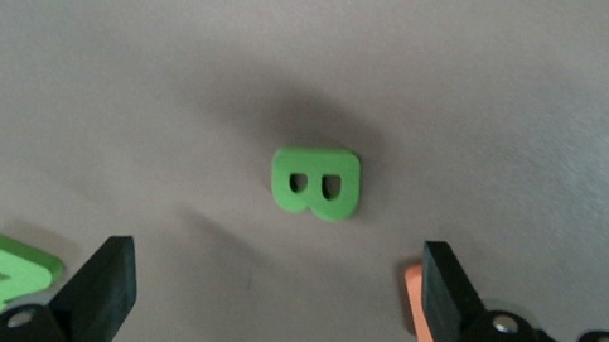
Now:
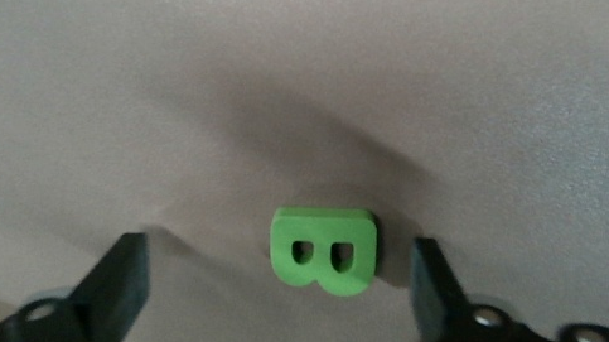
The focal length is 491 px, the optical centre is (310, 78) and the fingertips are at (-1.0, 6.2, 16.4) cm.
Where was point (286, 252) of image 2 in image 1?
[284, 183]
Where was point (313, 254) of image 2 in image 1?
[307, 184]
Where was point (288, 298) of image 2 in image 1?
[285, 223]
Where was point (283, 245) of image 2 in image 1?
[282, 177]
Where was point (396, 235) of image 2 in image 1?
[378, 172]
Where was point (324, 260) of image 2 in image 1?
[316, 190]
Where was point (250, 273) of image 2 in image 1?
[253, 202]
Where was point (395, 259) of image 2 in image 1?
[376, 191]
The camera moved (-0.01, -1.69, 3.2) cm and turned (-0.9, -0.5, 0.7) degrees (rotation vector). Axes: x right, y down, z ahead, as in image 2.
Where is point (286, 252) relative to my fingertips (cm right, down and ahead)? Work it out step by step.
In image 1: (284, 183)
Lens distortion: small
Without the rotation = (284, 183) rotated by (0.9, 0.5, -0.7) degrees = (290, 175)
Disparity in y = 175 - 252 = -77 px
Pixels from centre = 175 - 78 = 97 px
Depth = (focal length * move down - pixels from centre * move ahead) / disparity = (491 * (-1.69) - 97 * 3.2) / (-77) = (-829.79 - 310.4) / (-77) = -1140.19 / (-77) = 14.8 cm
Right of the camera = (x - centre x) * depth / focal length = (286 - 310) * 14.8 / 491 = -0.7 cm
Down from the camera = (y - centre y) * depth / focal length = (252 - 78) * 14.8 / 491 = 5.2 cm
From the fingertips = (right, down, depth) - fingertips = (-0.7, 5.2, 14.8) - (-1.0, 6.2, 16.4) = (0.3, -1.0, -1.6) cm
Is that point where the fingertips would close? maybe
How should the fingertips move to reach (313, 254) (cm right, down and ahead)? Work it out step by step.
In image 1: (307, 184)
Lens distortion: small
Without the rotation = (307, 184) rotated by (0.9, 0.5, -0.7) degrees = (313, 176)
Disparity in y = 176 - 254 = -78 px
Pixels from centre = 176 - 78 = 98 px
Depth = (focal length * move down - pixels from centre * move ahead) / disparity = (491 * (-1.69) - 98 * 3.2) / (-78) = (-829.79 - 313.6) / (-78) = -1143.39 / (-78) = 14.7 cm
Right of the camera = (x - centre x) * depth / focal length = (313 - 310) * 14.7 / 491 = 0.1 cm
Down from the camera = (y - centre y) * depth / focal length = (254 - 78) * 14.7 / 491 = 5.3 cm
From the fingertips = (right, down, depth) - fingertips = (0.1, 5.3, 14.7) - (-1.0, 6.2, 16.4) = (1.1, -0.9, -1.7) cm
Is that point where the fingertips would close? maybe
